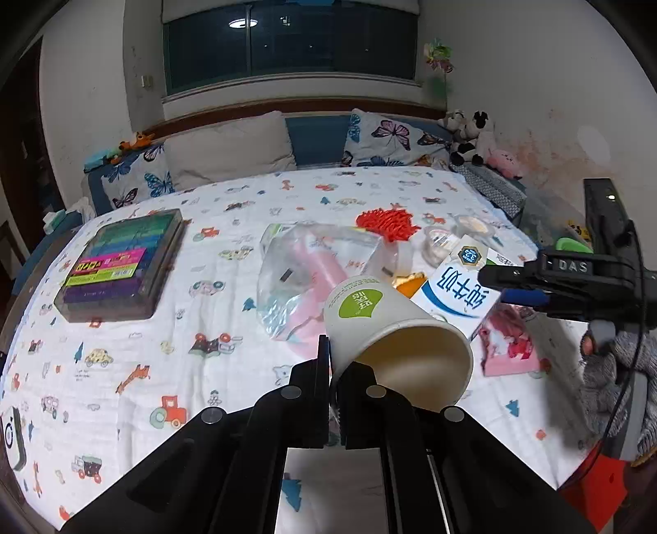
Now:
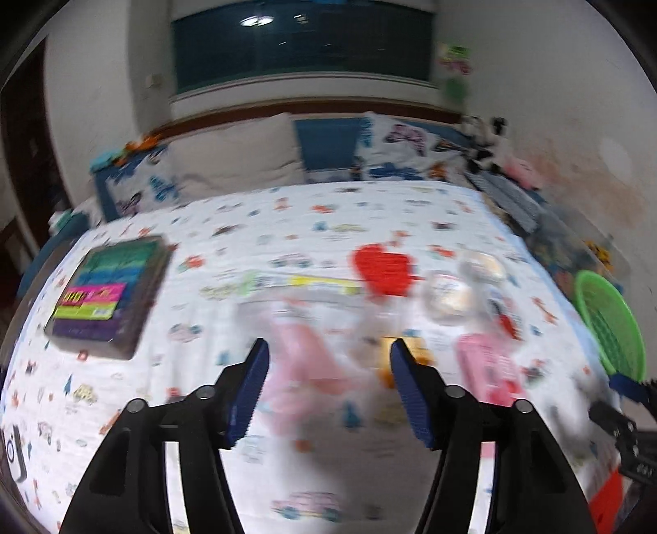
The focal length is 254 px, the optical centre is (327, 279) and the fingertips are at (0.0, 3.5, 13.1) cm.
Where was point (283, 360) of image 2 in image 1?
[313, 288]
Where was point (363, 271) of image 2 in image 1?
[370, 227]
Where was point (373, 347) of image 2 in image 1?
[390, 277]
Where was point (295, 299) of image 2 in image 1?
[321, 235]
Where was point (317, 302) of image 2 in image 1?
[339, 239]
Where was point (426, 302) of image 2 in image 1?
[425, 252]
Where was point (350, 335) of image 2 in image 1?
[368, 267]
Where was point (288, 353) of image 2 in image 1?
[320, 277]
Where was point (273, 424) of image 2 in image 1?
[302, 352]
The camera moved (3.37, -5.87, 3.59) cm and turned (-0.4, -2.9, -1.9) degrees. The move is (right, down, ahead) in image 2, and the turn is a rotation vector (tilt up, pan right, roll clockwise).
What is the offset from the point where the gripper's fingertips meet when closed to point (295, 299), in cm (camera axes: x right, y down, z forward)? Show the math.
In image 1: (321, 235)
Lens distortion: small
With the camera's turn undone = (321, 235) rotated by (0.4, 2.9, 1.9) degrees = (335, 233)
Parallax in y = 233 - 299 = -66 px
Pixels from centre = 233 - 279 = -46 px
Depth = (focal length · move down - pixels from centre · move ahead) / parallax = (254 · (-5.87) - (-46) · 3.59) / (-66) = (-1490.98 - (-165.14)) / (-66) = -1325.84 / (-66) = 20.1 cm
Right of the camera = (x - centre x) · depth / focal length = (295 - 327) · 20.1 / 254 = -2.5 cm
Down from the camera = (y - centre y) · depth / focal length = (299 - 279) · 20.1 / 254 = 1.6 cm
Offset = (right, down, depth) - fingertips = (-2.5, 1.6, 20.1) - (0.0, 3.5, 13.1) = (-2.5, -1.9, 7.0) cm
Is that point where the fingertips would close? no
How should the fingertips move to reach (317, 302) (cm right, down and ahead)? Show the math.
In image 1: (339, 239)
Lens distortion: small
With the camera's turn undone = (339, 239) rotated by (0.4, 2.9, 1.9) degrees = (353, 238)
Parallax in y = 238 - 302 = -64 px
Pixels from centre = 238 - 279 = -41 px
Depth = (focal length · move down - pixels from centre · move ahead) / parallax = (254 · (-5.87) - (-41) · 3.59) / (-64) = (-1490.98 - (-147.19)) / (-64) = -1343.79 / (-64) = 21.0 cm
Right of the camera = (x - centre x) · depth / focal length = (317 - 327) · 21.0 / 254 = -0.8 cm
Down from the camera = (y - centre y) · depth / focal length = (302 - 279) · 21.0 / 254 = 1.9 cm
Offset = (right, down, depth) - fingertips = (-0.8, 1.9, 21.0) - (0.0, 3.5, 13.1) = (-0.8, -1.6, 7.9) cm
Is that point where the fingertips would close? no
